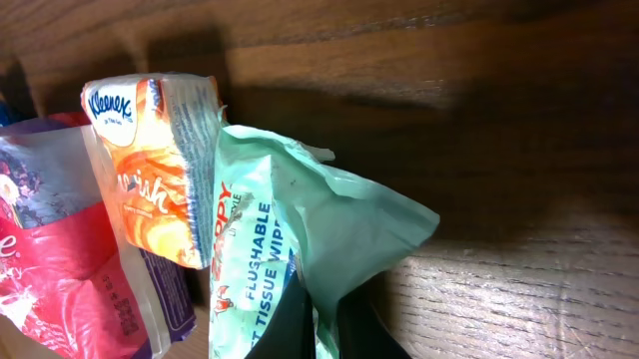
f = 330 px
If the image were rotated 90 degrees counterclockwise, would the green packet at (301, 210) be below or above the orange-and-white Kleenex tissue pack?
(A) above (B) below
A
Assuming grippers parked at each side edge of the image and the closer one picks things up, will the right gripper pick up the orange-and-white Kleenex tissue pack?
(A) yes (B) no
B
If a scanner read this picture from top to bottom, which of the orange-and-white Kleenex tissue pack or the green packet at (301, 210) would get scanned last?
(A) the green packet (B) the orange-and-white Kleenex tissue pack
A
